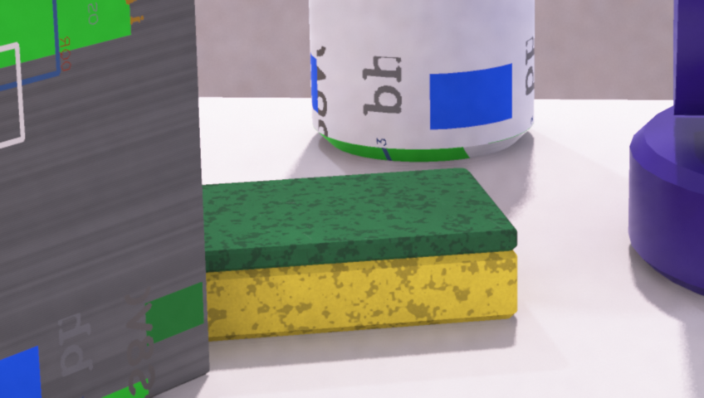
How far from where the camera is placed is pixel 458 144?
30.38 inches

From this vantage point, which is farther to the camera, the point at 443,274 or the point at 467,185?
the point at 467,185

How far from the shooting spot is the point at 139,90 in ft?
1.802

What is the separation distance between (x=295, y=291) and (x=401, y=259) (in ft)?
0.098

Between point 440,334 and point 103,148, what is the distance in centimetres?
11.9

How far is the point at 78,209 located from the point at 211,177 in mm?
227

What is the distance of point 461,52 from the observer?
763 mm

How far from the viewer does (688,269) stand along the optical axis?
635 millimetres

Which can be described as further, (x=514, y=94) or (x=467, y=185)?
(x=514, y=94)

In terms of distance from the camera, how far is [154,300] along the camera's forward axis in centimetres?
56.6

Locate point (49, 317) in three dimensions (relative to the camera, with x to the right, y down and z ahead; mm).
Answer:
(-71, 28, 538)

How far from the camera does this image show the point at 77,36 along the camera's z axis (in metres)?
0.530

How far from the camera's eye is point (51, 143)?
1.735ft

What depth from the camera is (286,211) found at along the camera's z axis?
635 mm

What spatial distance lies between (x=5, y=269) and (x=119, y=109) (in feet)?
0.161

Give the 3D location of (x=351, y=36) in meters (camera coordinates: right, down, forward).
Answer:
(0.000, -0.055, 0.768)
